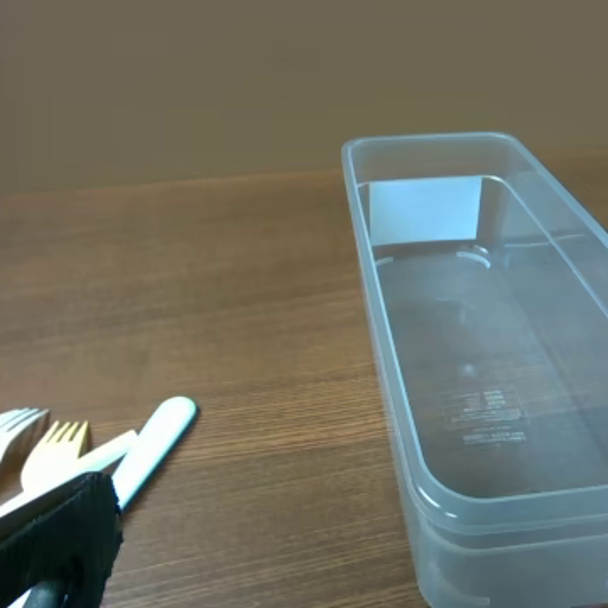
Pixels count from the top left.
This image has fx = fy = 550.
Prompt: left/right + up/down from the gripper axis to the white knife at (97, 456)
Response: 15.1 centimetres to the left and 12.8 centimetres down

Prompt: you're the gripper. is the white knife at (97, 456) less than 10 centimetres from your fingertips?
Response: no

